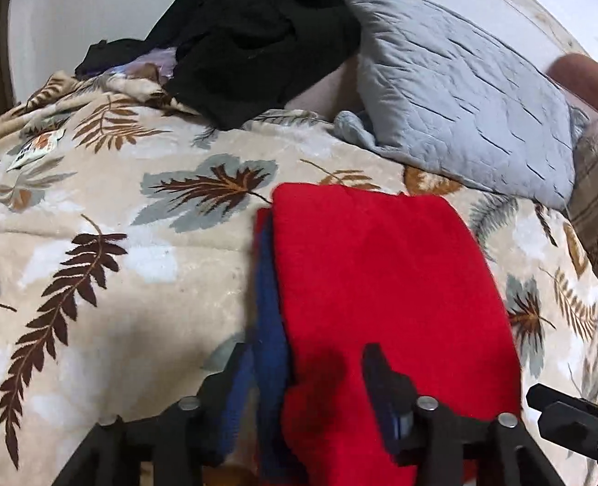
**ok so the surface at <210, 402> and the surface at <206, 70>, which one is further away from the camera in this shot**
The surface at <206, 70>.

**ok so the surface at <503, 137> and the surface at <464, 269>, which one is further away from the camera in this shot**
The surface at <503, 137>.

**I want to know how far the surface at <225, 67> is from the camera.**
36.9cm.

